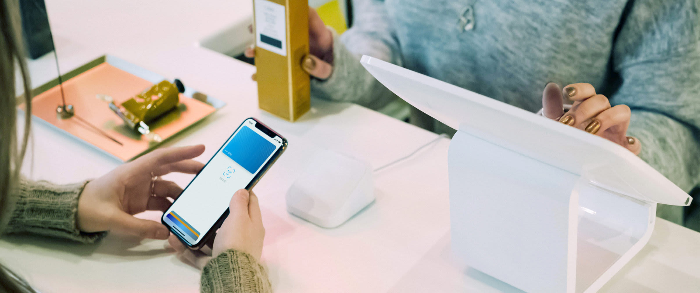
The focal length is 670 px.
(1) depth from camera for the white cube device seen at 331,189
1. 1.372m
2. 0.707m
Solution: 2. 0.707m
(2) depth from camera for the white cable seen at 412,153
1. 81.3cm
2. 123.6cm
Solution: 1. 81.3cm
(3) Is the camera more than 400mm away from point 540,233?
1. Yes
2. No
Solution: 1. Yes
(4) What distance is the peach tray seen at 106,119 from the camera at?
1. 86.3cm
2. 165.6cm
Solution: 1. 86.3cm
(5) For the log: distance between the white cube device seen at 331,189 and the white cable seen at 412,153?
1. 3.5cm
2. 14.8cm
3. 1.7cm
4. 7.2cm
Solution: 2. 14.8cm
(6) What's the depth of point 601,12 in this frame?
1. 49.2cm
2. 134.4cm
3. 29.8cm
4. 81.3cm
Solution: 4. 81.3cm
